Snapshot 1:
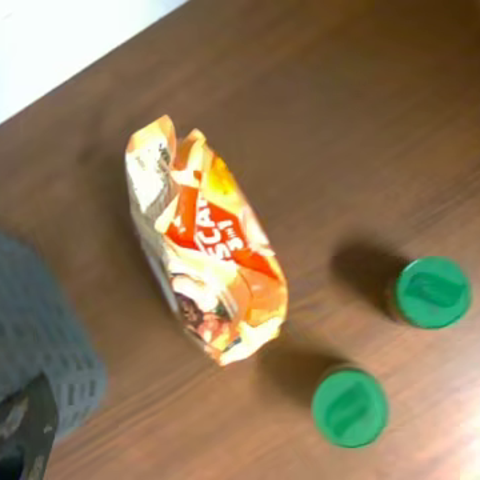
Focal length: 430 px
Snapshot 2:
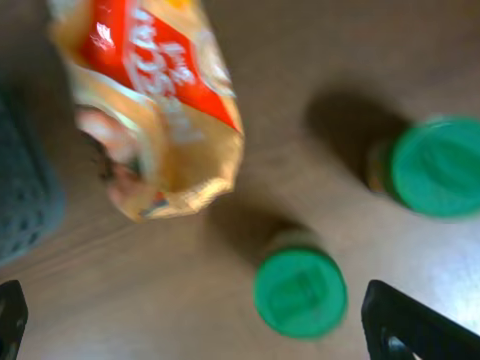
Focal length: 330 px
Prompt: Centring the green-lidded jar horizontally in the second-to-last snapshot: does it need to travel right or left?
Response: Left.

